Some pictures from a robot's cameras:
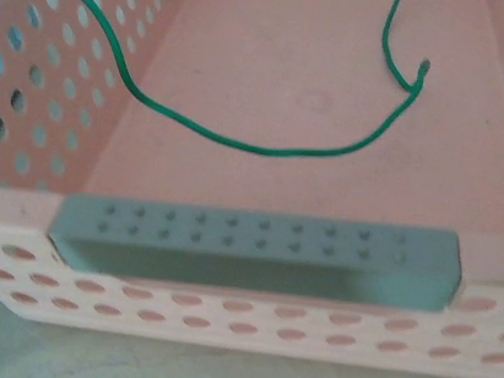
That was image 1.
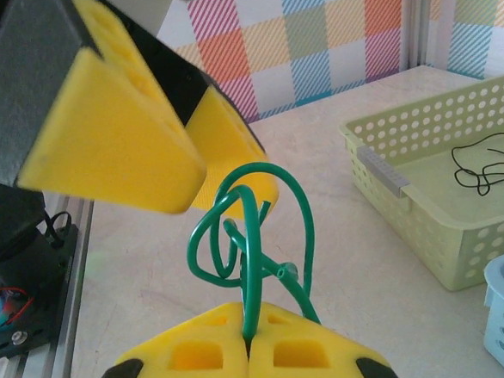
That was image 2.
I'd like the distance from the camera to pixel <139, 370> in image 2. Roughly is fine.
Relative to the camera, pixel <139, 370> in image 2 sits at a depth of 60 mm.
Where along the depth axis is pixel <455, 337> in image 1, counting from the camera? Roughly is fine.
The picture puts pixel <455, 337> in image 1 at a depth of 118 mm.
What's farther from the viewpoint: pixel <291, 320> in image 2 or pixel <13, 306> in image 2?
Between pixel <291, 320> in image 2 and pixel <13, 306> in image 2, the greater distance from the camera belongs to pixel <13, 306> in image 2.
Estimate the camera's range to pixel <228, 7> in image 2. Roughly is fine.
Pixel <228, 7> in image 2 is at a depth of 608 mm.
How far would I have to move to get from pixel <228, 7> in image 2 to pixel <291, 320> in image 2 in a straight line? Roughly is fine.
distance from pixel <228, 7> in image 2 to pixel <291, 320> in image 2 is roughly 640 mm
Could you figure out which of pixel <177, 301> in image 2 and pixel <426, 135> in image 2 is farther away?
Of pixel <177, 301> in image 2 and pixel <426, 135> in image 2, the more distant from the viewpoint is pixel <426, 135> in image 2.
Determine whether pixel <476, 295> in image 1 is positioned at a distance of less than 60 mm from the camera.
no
